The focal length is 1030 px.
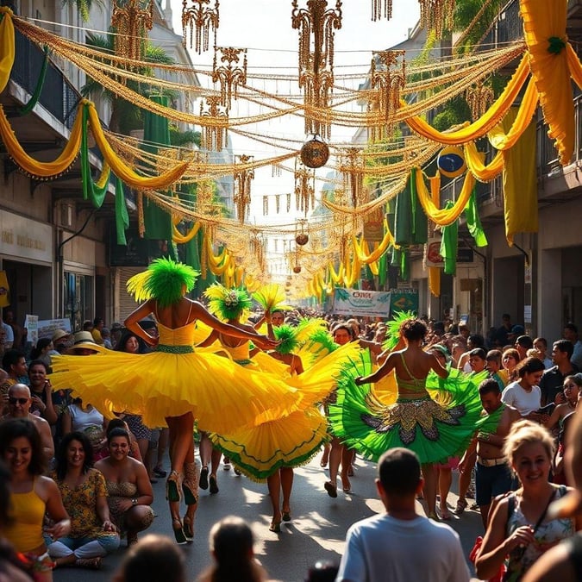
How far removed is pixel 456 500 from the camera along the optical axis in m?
12.2

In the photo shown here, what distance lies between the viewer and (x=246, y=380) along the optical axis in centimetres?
954

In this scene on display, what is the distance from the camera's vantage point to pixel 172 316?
32.1 feet

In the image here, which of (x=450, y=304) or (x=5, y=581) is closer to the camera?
(x=5, y=581)

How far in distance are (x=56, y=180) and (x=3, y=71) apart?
1329 cm

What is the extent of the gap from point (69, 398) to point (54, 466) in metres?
2.80

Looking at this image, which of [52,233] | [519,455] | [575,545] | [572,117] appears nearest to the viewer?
[575,545]

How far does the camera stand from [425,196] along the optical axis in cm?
2406

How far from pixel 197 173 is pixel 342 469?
1235cm

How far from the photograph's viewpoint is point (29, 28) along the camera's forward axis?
12875mm

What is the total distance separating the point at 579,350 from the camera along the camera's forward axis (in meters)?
16.3

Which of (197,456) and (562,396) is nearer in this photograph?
(562,396)

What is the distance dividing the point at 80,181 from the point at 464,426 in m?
17.9

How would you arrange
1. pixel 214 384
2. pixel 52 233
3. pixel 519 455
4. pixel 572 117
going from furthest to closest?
1. pixel 52 233
2. pixel 572 117
3. pixel 214 384
4. pixel 519 455

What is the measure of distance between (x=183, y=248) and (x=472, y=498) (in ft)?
115

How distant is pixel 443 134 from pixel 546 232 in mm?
10370

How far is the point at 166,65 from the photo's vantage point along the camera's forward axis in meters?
12.9

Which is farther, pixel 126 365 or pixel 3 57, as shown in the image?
pixel 3 57

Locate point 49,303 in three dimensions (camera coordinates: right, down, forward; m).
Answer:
(-6.42, 0.32, 27.38)

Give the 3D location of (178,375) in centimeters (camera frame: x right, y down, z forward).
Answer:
(-101, 76, 927)

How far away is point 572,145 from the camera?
40.0 feet

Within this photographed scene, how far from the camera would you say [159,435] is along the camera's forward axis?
558 inches

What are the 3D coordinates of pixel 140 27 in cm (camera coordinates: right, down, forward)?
(-196, -344, 1343)
